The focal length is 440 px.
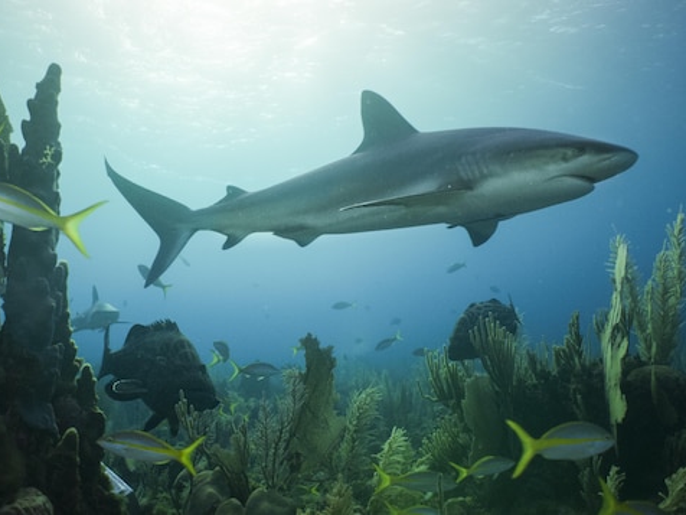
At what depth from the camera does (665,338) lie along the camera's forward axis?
5.97 metres

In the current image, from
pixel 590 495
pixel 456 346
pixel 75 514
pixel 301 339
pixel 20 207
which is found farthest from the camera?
pixel 456 346

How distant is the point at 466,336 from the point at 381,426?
3.34 m

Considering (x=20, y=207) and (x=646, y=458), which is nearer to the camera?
(x=20, y=207)

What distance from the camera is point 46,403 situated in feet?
12.1

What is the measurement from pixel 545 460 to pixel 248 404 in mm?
10471

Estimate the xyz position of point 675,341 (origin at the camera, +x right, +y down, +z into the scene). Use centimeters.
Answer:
(432, 109, 592)

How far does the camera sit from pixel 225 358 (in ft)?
39.5

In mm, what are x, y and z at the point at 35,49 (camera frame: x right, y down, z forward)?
(-18108, -12216, 25131)

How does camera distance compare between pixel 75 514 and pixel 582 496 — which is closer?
pixel 75 514

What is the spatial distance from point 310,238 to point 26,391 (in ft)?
9.77

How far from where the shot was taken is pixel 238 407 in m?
13.7

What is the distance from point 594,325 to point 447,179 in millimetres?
4382

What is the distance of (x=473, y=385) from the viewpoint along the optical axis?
593cm

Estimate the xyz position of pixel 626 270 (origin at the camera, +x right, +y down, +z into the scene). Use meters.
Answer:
(3.74, 0.17, 5.99)

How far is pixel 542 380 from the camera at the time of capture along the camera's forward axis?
6009mm

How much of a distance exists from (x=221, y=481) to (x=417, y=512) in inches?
74.3

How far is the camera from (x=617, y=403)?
188 inches

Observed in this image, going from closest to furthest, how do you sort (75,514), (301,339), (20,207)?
1. (20,207)
2. (75,514)
3. (301,339)

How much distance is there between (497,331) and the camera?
6.27 m

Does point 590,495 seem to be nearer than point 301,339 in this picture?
Yes

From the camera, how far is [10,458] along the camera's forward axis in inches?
115

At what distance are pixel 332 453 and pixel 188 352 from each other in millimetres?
2241
